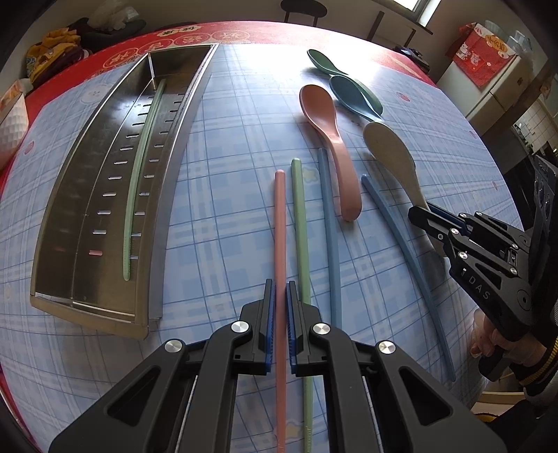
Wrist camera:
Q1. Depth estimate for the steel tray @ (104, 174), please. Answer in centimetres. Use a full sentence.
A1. In this image, the depth of the steel tray @ (104, 174) is roughly 13.5 cm.

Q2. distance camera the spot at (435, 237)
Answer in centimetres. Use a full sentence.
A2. Relative to the camera, the spot at (435, 237) sits at a depth of 14.2 cm.

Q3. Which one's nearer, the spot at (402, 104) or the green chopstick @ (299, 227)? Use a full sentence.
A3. Looking at the spot at (402, 104) and the green chopstick @ (299, 227), what sits nearer the lens is the green chopstick @ (299, 227).

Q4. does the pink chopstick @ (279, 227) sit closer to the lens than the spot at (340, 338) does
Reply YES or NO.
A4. NO

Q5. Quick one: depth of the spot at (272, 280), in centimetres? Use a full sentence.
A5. Relative to the camera, the spot at (272, 280) sits at a depth of 12.6 cm.

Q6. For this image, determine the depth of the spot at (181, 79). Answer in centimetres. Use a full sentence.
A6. The camera is separated from the spot at (181, 79) by 19.2 cm.

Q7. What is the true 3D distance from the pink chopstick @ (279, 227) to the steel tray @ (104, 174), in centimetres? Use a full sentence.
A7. Measured point to point, the pink chopstick @ (279, 227) and the steel tray @ (104, 174) are 15.7 cm apart.

